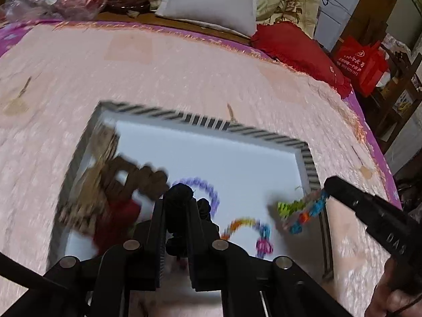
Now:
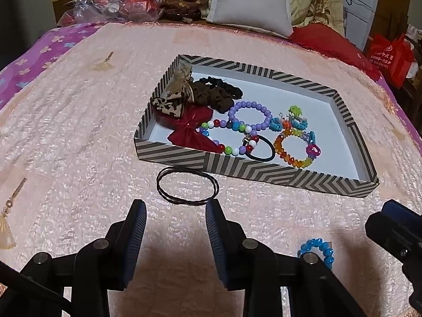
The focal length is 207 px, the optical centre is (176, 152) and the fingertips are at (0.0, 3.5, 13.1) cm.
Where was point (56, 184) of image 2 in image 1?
out of view
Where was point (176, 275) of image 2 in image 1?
out of view
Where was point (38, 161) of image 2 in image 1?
out of view
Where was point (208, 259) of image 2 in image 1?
out of view
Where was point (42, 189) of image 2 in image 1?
out of view
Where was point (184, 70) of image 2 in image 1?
[103, 137]
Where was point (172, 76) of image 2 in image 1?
[88, 146]
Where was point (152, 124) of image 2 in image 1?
[66, 232]
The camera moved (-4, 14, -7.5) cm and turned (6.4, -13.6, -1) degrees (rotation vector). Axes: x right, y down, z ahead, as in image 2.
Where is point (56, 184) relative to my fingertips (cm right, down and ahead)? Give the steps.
In image 1: out of view, so can't triangulate
Depth ≈ 21.7 cm
Right of the camera ≈ -14.6 cm
Down from the camera ≈ 3.9 cm
Offset = (right, down, depth) − fingertips = (-14.6, 3.9, 21.7) − (0.0, 3.5, 13.1) = (-14.6, 0.4, 8.6) cm
Between the fingers? no
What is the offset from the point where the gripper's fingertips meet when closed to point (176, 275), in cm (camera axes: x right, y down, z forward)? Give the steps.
In image 1: out of view, so can't triangulate
Depth ≈ 16.0 cm
Right of the camera ≈ 0.0 cm
Down from the camera ≈ 11.0 cm
Offset = (right, down, depth) − fingertips = (0.0, 11.0, 16.0) − (0.0, 3.5, 13.1) = (0.0, 7.5, 2.9) cm
Between the fingers? no
